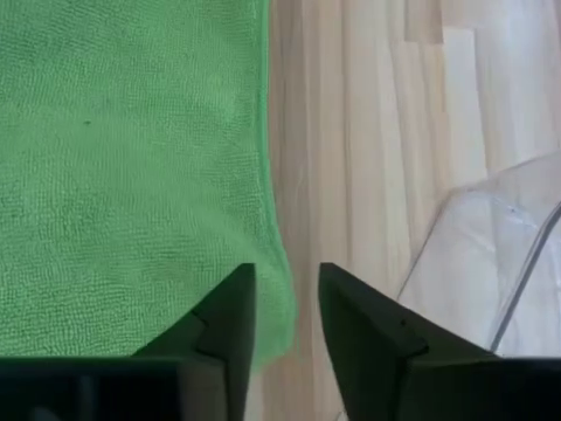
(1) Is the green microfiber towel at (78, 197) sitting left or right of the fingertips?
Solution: left
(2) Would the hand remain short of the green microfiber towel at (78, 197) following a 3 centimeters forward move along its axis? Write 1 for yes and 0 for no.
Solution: 1
